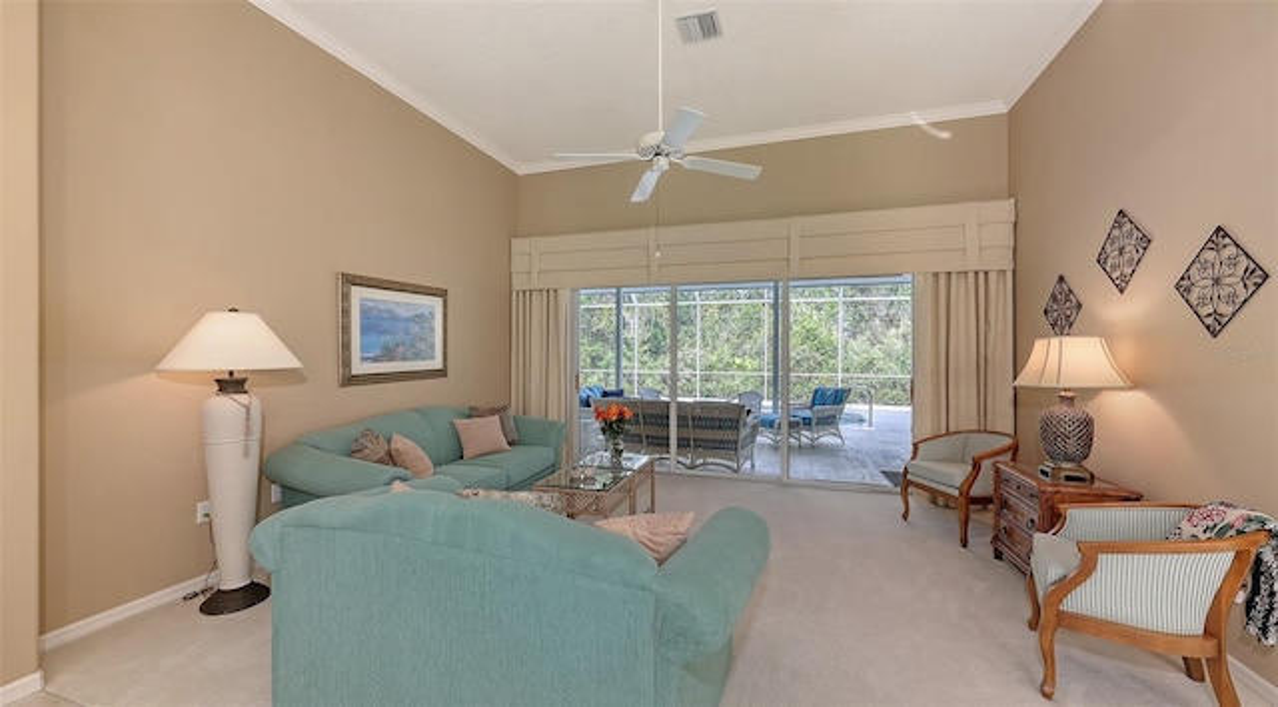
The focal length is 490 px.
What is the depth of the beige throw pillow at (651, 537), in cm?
167.5
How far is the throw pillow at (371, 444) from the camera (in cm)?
328.9
